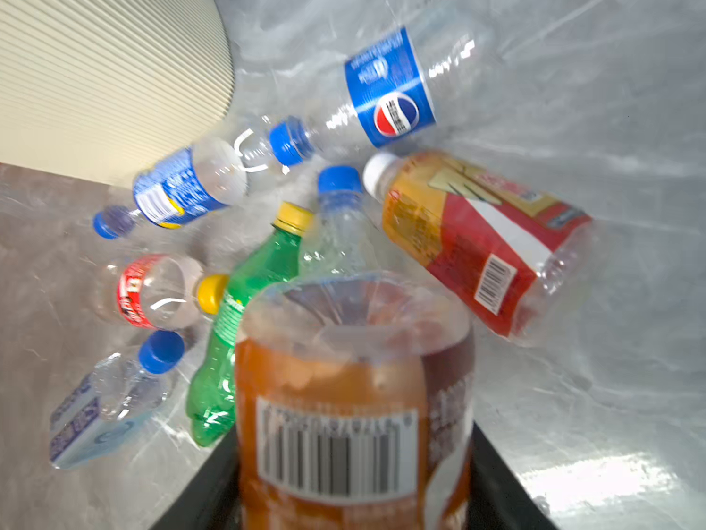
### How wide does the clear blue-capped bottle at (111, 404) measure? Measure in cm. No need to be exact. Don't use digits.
Six centimetres

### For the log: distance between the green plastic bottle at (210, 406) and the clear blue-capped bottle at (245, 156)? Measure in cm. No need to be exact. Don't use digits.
Sixteen centimetres

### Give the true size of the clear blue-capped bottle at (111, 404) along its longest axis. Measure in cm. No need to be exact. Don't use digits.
Fifteen centimetres

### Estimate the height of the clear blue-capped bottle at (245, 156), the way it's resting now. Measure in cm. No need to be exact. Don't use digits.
Six centimetres

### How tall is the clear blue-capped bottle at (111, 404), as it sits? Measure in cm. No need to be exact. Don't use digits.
Six centimetres

